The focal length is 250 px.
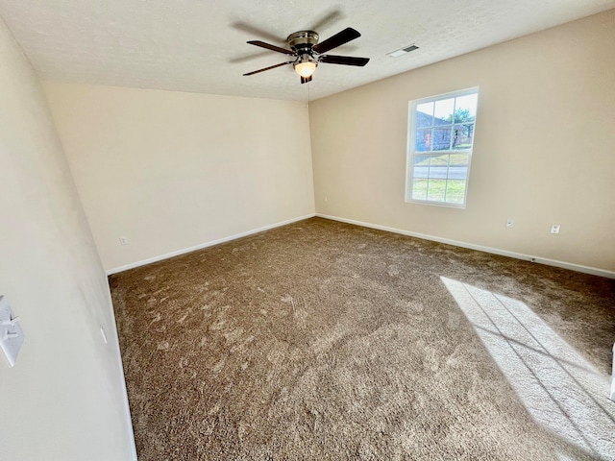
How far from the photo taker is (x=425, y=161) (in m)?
3.77

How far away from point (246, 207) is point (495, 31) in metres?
4.04

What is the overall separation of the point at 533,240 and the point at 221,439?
367 centimetres

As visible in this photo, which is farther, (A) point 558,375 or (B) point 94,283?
(B) point 94,283

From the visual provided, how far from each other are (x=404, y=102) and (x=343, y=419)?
3938 millimetres

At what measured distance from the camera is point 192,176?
4023mm

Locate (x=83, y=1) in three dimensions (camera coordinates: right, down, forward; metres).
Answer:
(-1.39, -1.42, 1.57)

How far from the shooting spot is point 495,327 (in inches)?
81.1

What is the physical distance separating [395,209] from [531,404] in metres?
3.15

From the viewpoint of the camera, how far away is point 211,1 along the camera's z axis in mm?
1675

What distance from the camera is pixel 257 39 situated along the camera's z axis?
2275 mm

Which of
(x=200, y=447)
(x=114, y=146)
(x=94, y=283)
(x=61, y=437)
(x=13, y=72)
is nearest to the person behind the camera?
(x=61, y=437)

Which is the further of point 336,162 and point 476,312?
point 336,162

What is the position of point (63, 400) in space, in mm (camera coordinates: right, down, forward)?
(-655, 459, 678)

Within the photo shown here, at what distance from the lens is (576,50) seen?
93.8 inches

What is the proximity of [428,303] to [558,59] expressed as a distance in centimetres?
272

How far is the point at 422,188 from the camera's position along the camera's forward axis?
3891mm

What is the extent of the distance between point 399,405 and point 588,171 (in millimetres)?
2970

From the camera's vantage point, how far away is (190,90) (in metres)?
3.68

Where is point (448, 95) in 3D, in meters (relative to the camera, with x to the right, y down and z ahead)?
(1.85, -1.77, 3.31)

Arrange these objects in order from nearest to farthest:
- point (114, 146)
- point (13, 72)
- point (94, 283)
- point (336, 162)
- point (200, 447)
point (200, 447) < point (13, 72) < point (94, 283) < point (114, 146) < point (336, 162)

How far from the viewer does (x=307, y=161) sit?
546 cm

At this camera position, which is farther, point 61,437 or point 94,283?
point 94,283
